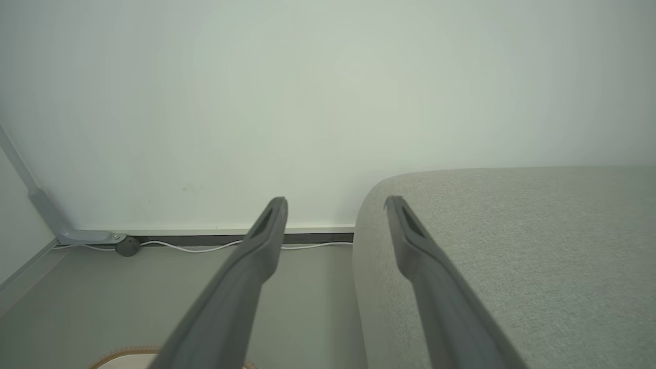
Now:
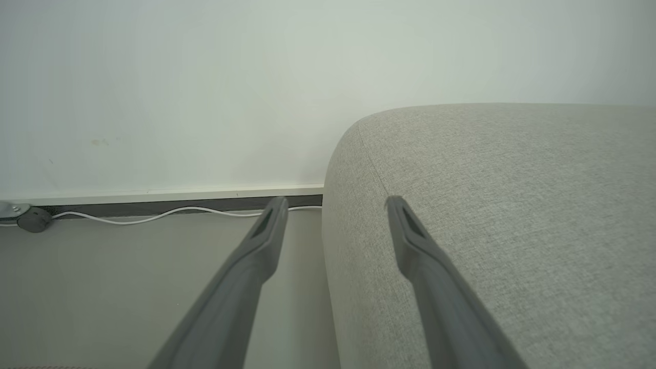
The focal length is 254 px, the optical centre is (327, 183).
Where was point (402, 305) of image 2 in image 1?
[405, 299]
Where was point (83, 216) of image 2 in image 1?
[164, 244]
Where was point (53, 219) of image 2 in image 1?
[141, 246]
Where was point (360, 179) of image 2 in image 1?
[382, 224]
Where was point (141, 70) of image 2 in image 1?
[228, 142]
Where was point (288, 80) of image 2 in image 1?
[329, 147]
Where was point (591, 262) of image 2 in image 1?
[508, 276]
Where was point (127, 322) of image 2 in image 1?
hidden
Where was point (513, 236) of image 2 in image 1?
[468, 261]
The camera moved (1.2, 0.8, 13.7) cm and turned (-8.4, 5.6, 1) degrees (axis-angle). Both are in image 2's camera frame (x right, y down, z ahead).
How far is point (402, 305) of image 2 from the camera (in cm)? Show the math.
Match in image 1: (405, 299)
Lens distortion: small
Without the rotation = (405, 299) rotated by (8.4, -5.6, -1) degrees = (377, 253)
Parallax in y = 253 - 305 = -52 px
Pixels from centre = 253 - 183 = 70 px
Depth = (focal length × move down - pixels from centre × move ahead) / parallax = (254 × 0.8 - 70 × 13.7) / (-52) = (203.2 - 959) / (-52) = -755.8 / (-52) = 14.5 cm
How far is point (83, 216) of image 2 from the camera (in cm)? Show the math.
Match in image 1: (164, 244)
Lens distortion: too large to triangulate
Estimated depth ≈ 52.9 cm
